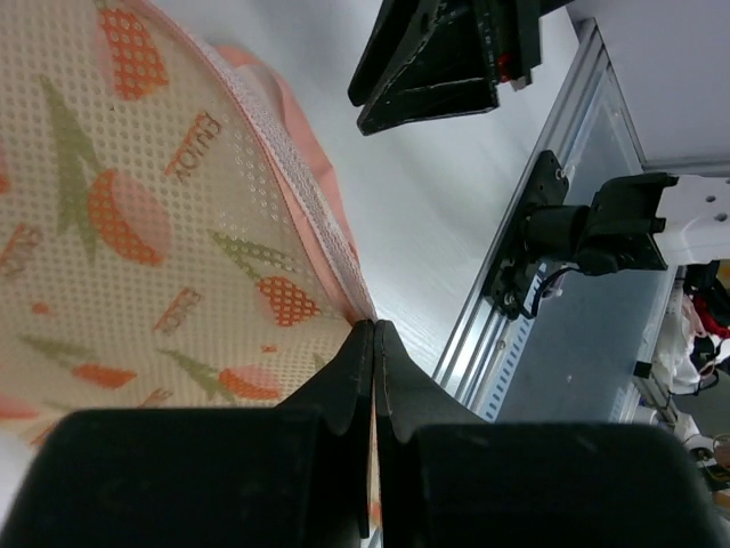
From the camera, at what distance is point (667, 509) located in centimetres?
2.9

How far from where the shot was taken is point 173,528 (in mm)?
29

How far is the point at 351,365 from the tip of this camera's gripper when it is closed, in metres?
0.05

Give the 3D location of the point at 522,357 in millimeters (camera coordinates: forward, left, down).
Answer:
(541, -185, 101)

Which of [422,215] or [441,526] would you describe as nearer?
[441,526]

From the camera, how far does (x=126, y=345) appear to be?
0.544 ft

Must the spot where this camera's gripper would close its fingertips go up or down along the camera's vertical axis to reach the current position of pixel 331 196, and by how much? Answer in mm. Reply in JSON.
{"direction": "up", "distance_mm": 76}

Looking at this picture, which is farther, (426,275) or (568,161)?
(568,161)

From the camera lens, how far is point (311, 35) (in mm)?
305

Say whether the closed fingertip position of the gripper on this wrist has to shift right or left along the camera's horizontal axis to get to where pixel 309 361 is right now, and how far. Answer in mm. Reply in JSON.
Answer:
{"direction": "left", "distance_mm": 23}

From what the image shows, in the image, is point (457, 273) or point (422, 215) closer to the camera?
point (422, 215)

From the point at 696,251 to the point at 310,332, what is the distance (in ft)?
1.20

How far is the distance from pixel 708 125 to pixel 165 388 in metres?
0.78

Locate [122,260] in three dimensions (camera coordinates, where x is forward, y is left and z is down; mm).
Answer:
(149, 83, -5)

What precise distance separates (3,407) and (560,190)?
0.56 meters

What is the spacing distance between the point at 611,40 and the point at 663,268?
14.86 inches

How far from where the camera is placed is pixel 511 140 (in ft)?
1.58

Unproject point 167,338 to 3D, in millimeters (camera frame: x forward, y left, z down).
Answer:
(163, 75, 23)

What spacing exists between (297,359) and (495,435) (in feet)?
0.44

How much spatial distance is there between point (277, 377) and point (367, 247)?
204mm

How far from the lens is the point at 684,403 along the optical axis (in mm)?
1309

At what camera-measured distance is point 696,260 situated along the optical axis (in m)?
0.38

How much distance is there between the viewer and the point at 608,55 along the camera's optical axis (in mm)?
620

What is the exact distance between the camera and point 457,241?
0.44 m

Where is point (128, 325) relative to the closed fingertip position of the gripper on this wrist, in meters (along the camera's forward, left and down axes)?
(0.012, 0.089, 0.000)

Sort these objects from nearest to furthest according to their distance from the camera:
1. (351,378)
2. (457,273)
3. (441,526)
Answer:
(441,526), (351,378), (457,273)

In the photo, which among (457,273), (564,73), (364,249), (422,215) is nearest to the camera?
(364,249)
